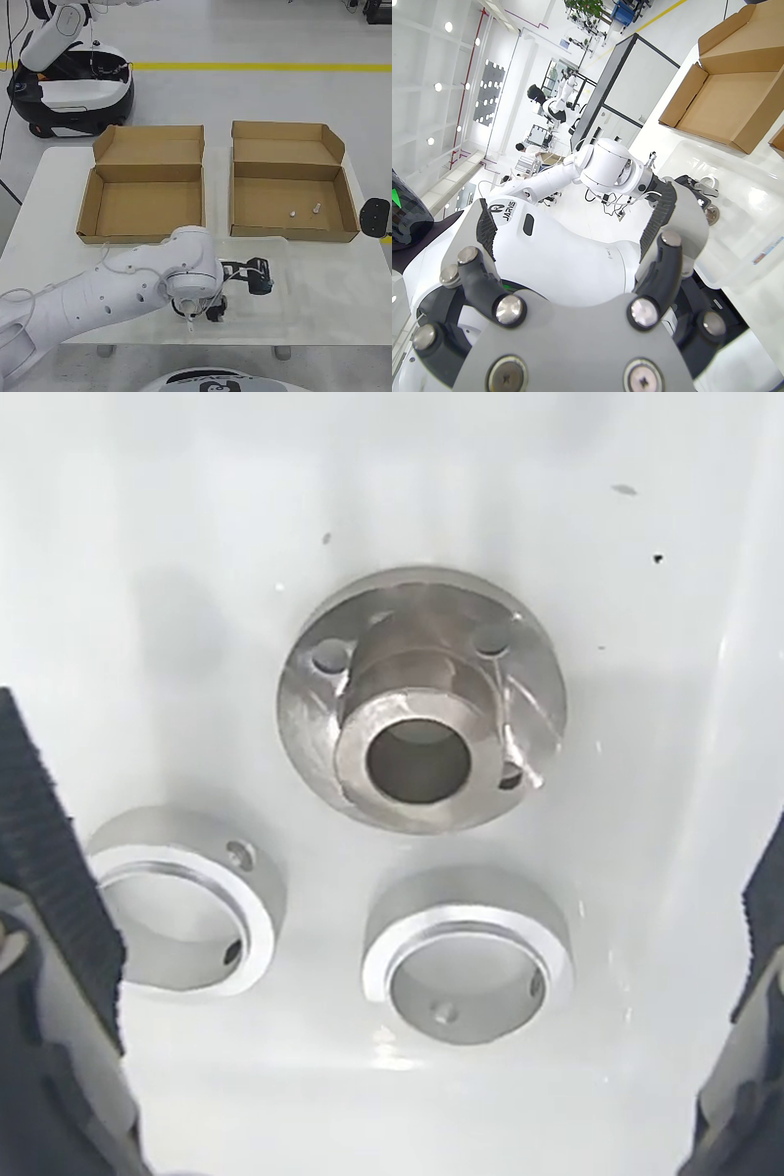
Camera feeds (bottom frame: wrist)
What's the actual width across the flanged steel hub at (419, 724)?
~5.2 cm.
